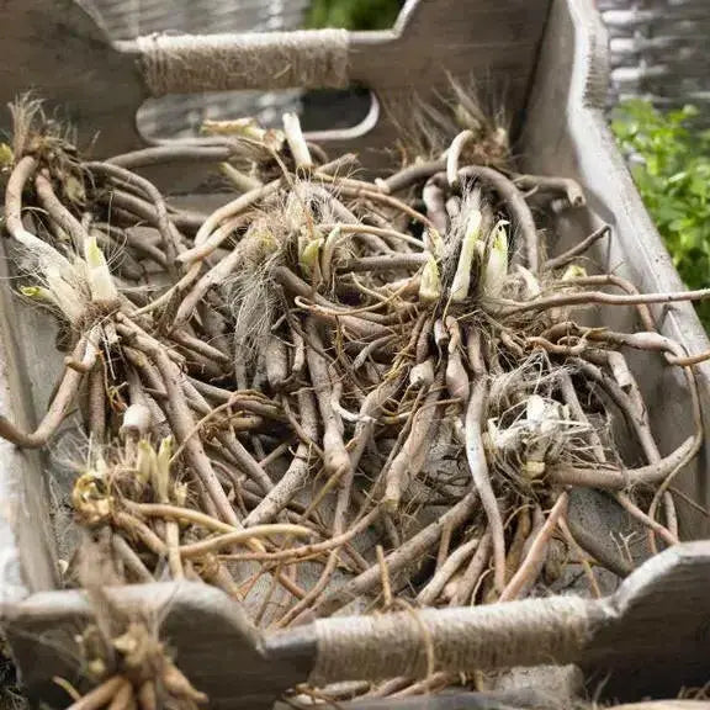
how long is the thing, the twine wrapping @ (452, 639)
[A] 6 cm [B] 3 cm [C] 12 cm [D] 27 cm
C
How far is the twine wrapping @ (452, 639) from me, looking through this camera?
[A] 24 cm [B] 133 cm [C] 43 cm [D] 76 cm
D
